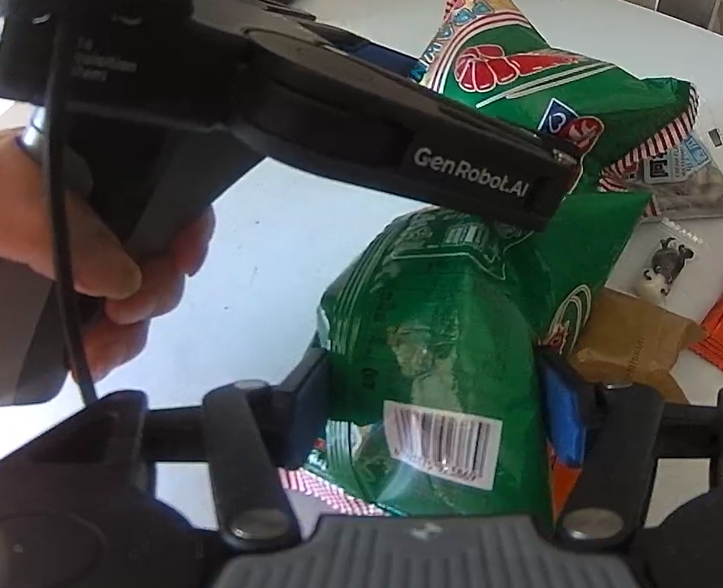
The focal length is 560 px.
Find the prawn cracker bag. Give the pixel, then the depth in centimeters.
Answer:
(542, 88), 18.2 centimeters

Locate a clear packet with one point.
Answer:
[695, 187]

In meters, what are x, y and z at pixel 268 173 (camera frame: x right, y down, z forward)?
(-0.049, -0.061, 0.285)

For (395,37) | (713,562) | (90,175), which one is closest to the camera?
(713,562)

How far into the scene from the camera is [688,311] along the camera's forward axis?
8.54 inches

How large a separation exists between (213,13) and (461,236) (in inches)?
2.95

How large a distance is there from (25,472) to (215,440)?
29mm

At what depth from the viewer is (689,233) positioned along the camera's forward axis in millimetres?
237

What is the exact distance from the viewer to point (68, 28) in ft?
0.267

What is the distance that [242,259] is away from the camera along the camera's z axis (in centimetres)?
25.5

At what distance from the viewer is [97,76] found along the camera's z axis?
0.091 meters

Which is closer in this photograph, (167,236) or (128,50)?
(128,50)

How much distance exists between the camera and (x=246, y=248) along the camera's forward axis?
25.8 cm

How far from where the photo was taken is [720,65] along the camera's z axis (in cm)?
31.8

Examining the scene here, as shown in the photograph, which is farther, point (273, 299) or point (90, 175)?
point (273, 299)

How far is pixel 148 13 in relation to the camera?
0.089 m

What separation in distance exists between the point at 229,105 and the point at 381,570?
0.290ft

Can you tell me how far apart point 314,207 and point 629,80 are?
0.153 m

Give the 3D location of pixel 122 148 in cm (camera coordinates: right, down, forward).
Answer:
(-5.8, -3.3, 12.4)

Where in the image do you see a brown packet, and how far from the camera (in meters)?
[634, 341], 0.183 meters
